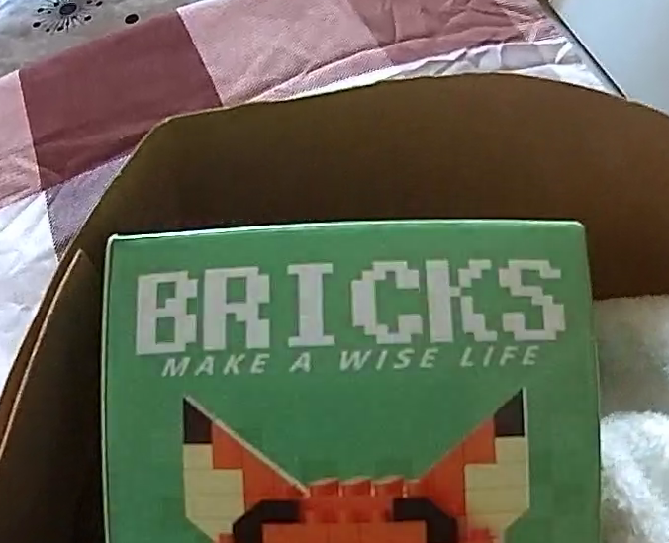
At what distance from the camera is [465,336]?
86 millimetres

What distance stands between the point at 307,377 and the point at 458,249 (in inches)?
1.16

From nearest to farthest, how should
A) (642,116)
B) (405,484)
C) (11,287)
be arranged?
(405,484) < (642,116) < (11,287)

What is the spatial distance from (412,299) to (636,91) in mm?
1512

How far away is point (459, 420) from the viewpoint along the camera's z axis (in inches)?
3.27

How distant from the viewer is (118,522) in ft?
0.27

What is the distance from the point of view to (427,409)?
0.08m

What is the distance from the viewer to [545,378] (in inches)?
3.32

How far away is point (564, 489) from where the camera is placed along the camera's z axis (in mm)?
80

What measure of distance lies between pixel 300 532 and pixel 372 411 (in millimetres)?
20

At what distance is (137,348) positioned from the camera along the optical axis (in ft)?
0.29

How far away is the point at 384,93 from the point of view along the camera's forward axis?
0.454 feet

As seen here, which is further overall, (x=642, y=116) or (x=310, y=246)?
(x=642, y=116)

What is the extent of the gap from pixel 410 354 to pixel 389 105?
0.08 m

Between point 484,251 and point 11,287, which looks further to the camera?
point 11,287

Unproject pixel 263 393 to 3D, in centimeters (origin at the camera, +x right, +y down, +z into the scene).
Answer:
(-1.0, 1.7, 8.5)

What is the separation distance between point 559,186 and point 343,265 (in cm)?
9.1

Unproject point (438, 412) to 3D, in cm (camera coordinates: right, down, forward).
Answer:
(1.5, 2.0, 8.3)

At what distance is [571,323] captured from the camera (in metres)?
0.09

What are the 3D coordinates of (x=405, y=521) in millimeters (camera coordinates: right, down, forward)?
(10, 35, 80)

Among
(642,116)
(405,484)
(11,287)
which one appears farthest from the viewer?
(11,287)

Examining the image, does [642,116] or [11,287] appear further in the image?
[11,287]

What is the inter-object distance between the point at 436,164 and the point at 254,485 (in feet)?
0.33
